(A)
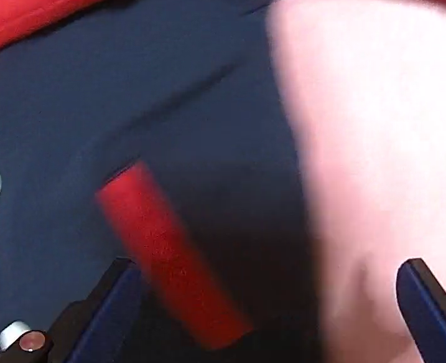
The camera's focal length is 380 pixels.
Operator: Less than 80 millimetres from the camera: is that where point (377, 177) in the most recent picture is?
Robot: no
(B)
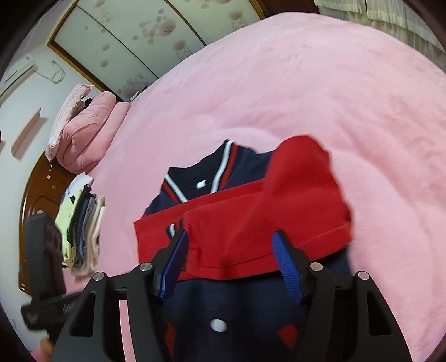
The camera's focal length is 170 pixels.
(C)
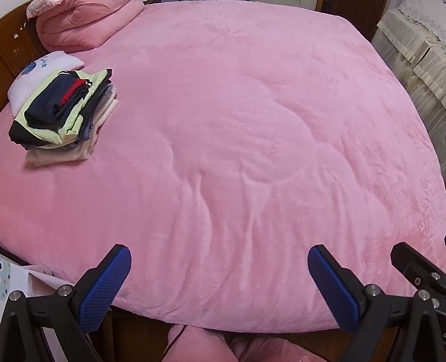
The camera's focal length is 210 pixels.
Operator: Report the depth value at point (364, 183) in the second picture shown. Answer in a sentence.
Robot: The range from the camera to point (364, 183) in the second picture shown is 168 millimetres.
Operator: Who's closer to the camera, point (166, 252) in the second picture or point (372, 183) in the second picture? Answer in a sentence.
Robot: Of point (166, 252) in the second picture and point (372, 183) in the second picture, the lower depth value goes to point (166, 252) in the second picture.
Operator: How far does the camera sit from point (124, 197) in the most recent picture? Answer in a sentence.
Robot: The z-distance from the camera to point (124, 197) in the most recent picture is 258 millimetres.
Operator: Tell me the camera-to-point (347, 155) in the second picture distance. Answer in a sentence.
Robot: Looking through the camera, point (347, 155) in the second picture is about 195 millimetres away.
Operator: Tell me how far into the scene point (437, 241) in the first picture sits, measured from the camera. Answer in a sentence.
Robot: The camera is separated from point (437, 241) in the first picture by 143 millimetres.
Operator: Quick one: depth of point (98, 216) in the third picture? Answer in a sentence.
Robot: Point (98, 216) in the third picture is at a depth of 247 millimetres.
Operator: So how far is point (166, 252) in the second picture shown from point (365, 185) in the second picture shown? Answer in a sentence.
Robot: The estimated distance from point (365, 185) in the second picture shown to point (166, 252) in the second picture shown is 225 millimetres.
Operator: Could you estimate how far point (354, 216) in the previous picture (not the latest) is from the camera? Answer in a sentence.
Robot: Along the camera's viewing axis, point (354, 216) in the previous picture (not the latest) is 161 millimetres out.
